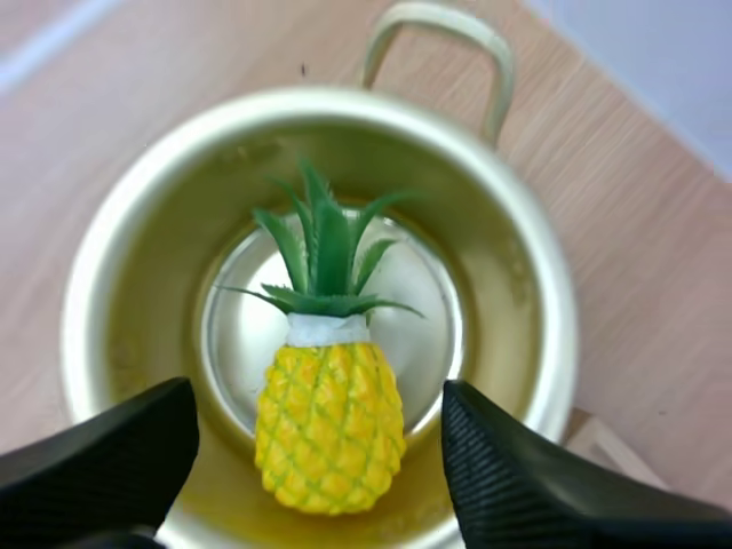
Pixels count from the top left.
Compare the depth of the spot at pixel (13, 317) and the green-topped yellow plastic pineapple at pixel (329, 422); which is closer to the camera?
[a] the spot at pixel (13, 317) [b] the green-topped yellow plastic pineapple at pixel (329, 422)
b
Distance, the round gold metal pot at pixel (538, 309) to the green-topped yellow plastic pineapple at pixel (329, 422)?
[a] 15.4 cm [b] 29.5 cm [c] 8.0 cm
c
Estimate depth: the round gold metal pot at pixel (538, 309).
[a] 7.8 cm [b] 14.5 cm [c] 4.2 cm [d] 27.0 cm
b
